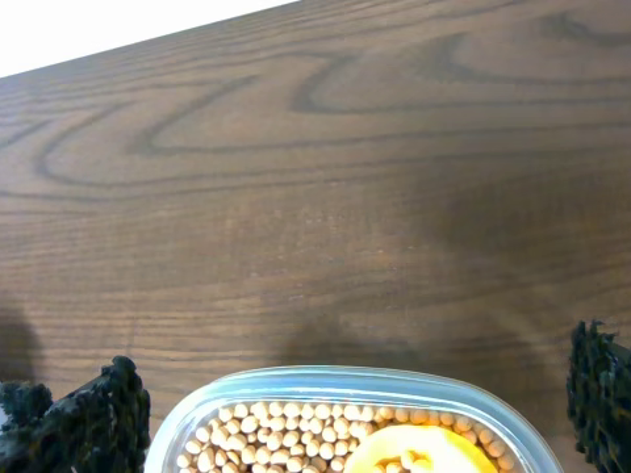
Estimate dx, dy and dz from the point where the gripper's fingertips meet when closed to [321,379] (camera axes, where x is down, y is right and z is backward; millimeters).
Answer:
(22, -3, -75)

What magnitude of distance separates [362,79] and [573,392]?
9.71 inches

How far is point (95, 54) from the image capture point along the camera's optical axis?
0.40 meters

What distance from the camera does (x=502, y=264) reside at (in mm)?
224

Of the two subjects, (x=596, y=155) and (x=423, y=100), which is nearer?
(x=596, y=155)

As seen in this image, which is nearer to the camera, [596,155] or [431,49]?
[596,155]

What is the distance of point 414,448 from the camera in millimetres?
166

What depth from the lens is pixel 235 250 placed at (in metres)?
0.28

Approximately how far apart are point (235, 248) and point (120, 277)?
91 mm

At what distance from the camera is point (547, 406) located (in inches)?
7.79

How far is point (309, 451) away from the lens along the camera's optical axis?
0.598 feet

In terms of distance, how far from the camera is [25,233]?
0.35 metres

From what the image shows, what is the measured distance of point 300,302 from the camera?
0.26m

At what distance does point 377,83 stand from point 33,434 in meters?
0.27

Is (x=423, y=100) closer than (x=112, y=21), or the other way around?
(x=423, y=100)

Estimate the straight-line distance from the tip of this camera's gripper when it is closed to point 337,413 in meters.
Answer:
0.10

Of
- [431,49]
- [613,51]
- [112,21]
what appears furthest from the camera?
[112,21]

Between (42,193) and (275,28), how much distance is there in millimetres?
233

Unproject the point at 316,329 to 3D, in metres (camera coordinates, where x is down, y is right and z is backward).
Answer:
(0.054, 0.001, -0.248)

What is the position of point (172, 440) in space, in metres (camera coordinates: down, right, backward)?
(0.086, -0.060, -0.183)

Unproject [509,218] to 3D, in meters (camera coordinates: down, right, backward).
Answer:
(-0.010, 0.108, -0.230)

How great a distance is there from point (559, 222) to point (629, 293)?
0.05 meters

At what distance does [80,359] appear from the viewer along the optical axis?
0.30 meters

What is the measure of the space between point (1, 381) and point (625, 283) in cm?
40.1

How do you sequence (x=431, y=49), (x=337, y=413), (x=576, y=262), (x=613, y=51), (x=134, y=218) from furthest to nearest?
(x=134, y=218)
(x=431, y=49)
(x=613, y=51)
(x=576, y=262)
(x=337, y=413)

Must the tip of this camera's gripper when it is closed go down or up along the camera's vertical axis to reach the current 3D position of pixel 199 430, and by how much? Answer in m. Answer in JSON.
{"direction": "down", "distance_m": 0.049}

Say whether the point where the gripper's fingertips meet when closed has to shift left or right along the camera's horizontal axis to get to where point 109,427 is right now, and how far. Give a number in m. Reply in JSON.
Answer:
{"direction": "left", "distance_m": 0.045}
